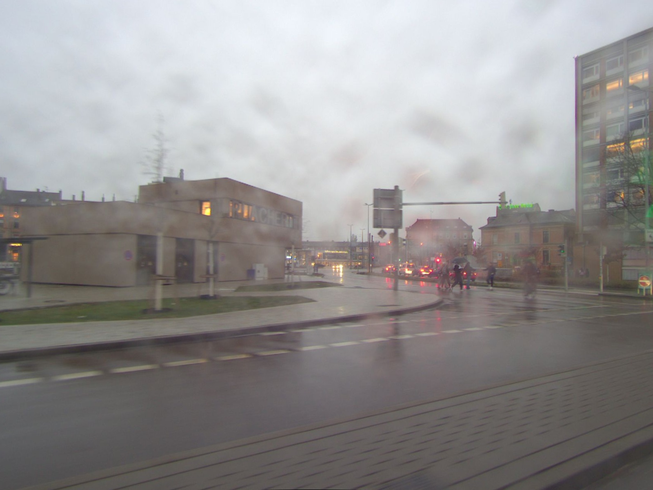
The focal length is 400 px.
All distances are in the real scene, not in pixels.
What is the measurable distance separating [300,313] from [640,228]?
24248mm

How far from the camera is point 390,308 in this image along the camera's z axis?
1250cm

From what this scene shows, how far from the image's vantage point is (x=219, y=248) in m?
29.4

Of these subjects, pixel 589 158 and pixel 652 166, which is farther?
pixel 589 158

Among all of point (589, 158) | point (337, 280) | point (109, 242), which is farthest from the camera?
point (589, 158)

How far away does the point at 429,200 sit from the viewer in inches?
1011

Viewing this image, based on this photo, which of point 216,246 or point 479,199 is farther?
point 216,246

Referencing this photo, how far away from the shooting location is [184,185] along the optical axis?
3144cm

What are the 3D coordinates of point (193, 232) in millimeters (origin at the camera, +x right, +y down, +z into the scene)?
(-8943, -820, 26759)

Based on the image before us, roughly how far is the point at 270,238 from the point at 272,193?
3937 mm

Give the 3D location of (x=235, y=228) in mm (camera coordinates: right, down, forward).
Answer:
(-7128, -1289, 31265)

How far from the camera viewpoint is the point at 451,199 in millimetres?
26148

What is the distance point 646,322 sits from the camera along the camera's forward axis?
915 inches

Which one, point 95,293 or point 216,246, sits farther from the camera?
point 216,246

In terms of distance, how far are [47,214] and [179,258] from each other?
811 centimetres

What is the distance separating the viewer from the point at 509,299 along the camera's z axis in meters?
57.4

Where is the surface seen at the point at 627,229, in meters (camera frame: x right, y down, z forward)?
(18.49, -0.89, 25.33)

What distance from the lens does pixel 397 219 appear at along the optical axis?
25308 millimetres

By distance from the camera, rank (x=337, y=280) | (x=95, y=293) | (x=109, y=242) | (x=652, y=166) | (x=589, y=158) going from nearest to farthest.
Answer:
(x=652, y=166) < (x=95, y=293) < (x=109, y=242) < (x=337, y=280) < (x=589, y=158)

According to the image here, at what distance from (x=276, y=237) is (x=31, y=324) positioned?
28.5m

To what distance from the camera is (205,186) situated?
3061cm

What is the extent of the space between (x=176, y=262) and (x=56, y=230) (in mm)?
7027

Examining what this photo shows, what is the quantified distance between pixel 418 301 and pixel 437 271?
43.1 ft
